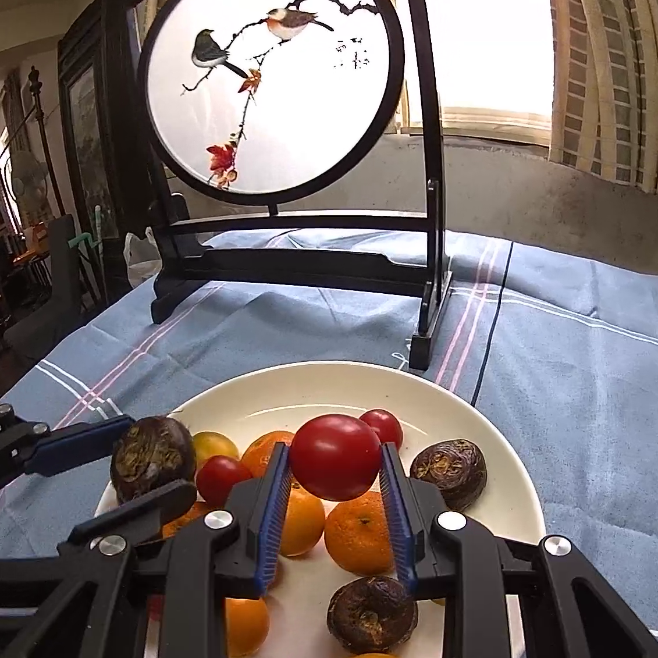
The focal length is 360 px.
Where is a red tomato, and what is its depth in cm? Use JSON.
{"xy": [336, 464], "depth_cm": 10.6}
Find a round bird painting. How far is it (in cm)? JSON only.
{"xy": [274, 83], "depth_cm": 25.7}
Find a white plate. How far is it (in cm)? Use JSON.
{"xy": [479, 432], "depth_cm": 19.8}
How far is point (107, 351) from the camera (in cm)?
37.6
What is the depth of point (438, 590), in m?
0.065
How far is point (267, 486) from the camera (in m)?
0.093
